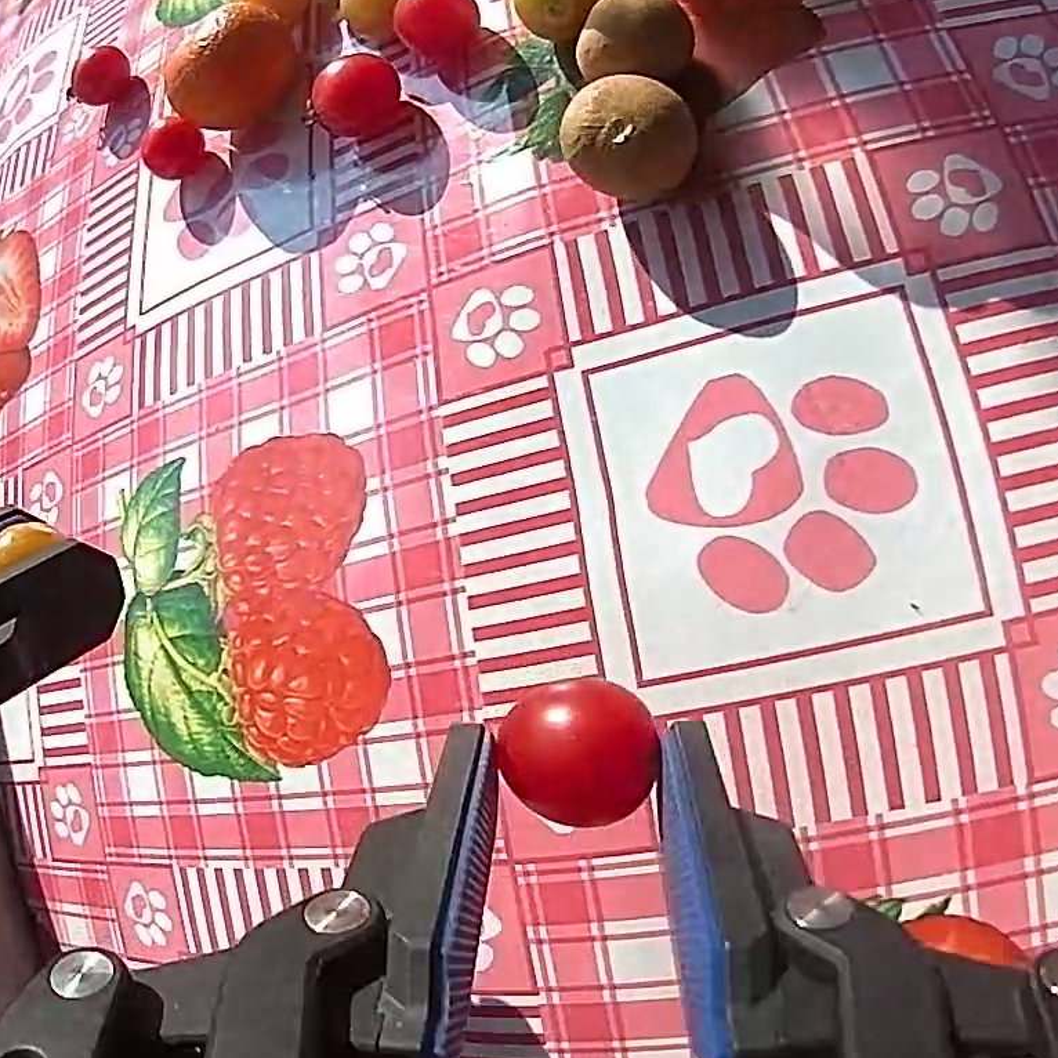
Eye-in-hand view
Prompt: Which of the red cherry tomato located at [580, 743] and the round fruit located at [627, 133] is at the greater distance from the camera?
(A) the round fruit (B) the red cherry tomato
Response: (A)

